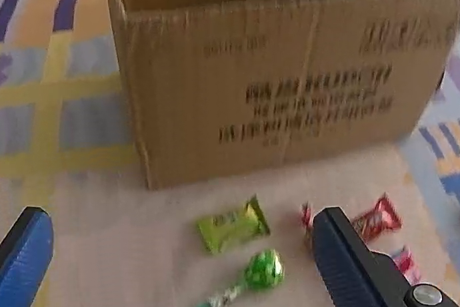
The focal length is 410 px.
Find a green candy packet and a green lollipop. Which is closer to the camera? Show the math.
Green candy packet: at (225, 230), depth: about 25.7 cm
Green lollipop: at (262, 273), depth: about 22.6 cm
Depths: 22.6 < 25.7
Closer to the camera: green lollipop
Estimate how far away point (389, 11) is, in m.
0.207
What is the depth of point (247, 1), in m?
0.357
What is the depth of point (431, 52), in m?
0.239
